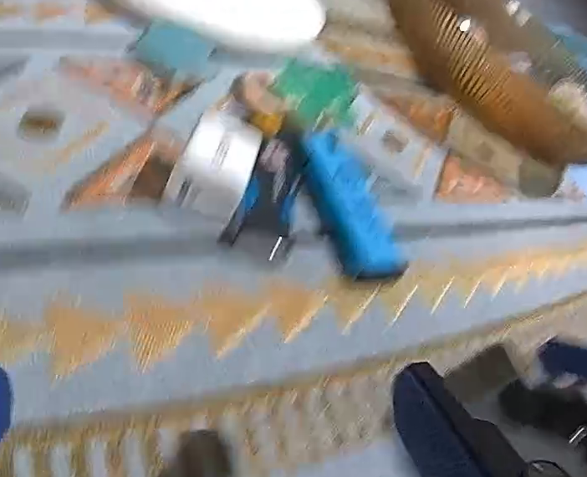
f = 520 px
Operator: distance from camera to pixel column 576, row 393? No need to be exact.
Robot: 17 cm
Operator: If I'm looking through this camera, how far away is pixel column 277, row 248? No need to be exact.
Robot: 20 cm
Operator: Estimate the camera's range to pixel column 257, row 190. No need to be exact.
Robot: 20 cm
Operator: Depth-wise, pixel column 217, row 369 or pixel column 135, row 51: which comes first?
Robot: pixel column 217, row 369
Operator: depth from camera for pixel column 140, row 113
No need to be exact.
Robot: 22 cm
